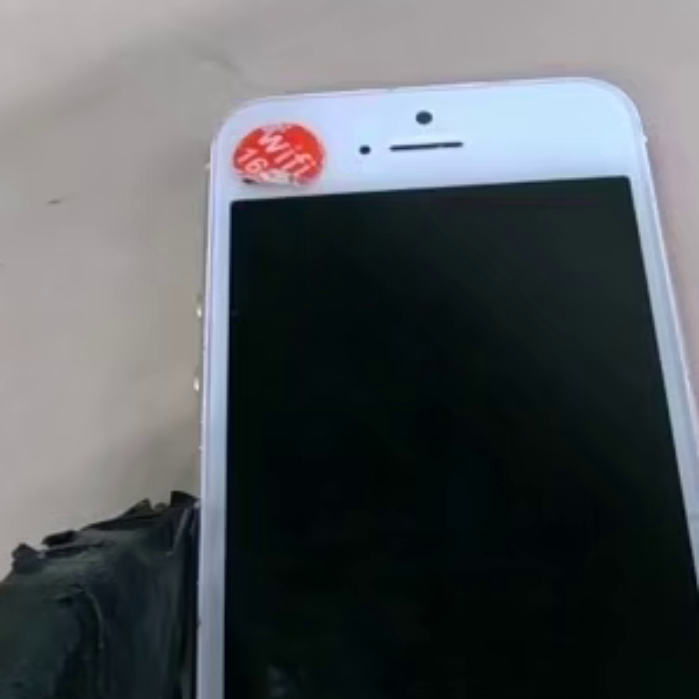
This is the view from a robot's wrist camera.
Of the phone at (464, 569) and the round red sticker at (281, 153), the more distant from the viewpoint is the round red sticker.
